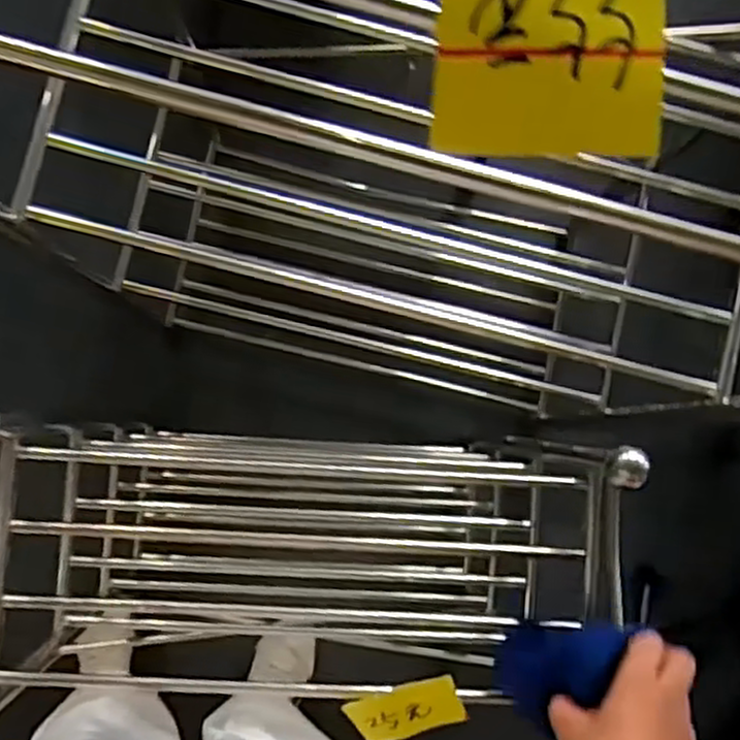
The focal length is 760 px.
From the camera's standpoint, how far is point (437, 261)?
1.182m

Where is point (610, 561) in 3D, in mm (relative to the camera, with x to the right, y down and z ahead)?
(190, 152, 609)

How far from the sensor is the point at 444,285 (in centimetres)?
119.2

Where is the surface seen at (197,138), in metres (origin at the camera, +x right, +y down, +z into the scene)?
(-0.259, -0.348, 1.141)

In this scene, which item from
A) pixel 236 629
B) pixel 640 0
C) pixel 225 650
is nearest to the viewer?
pixel 640 0

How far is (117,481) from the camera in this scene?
0.948 meters

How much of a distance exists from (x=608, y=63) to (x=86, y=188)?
43.32 inches

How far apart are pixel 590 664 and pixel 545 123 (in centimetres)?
39.9

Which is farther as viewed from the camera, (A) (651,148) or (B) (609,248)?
(B) (609,248)

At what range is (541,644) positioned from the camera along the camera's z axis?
62.2cm

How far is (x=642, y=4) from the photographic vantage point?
30.1cm

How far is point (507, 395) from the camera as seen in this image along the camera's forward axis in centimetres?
120.2

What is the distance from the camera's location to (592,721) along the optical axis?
50.4 centimetres

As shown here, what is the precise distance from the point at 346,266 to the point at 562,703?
787 mm

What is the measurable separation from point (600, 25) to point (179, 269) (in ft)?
2.945

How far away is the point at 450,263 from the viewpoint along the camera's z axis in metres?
1.176

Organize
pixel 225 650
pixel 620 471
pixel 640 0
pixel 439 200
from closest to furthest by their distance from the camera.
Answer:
pixel 640 0, pixel 620 471, pixel 225 650, pixel 439 200

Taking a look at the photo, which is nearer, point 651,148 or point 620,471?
point 651,148

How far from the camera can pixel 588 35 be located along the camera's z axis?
301 millimetres

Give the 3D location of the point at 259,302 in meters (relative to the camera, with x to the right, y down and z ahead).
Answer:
(-0.170, -0.104, 1.173)

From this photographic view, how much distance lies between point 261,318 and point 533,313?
16.61 inches

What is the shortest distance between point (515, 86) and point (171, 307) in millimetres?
882

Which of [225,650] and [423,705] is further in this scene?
[225,650]
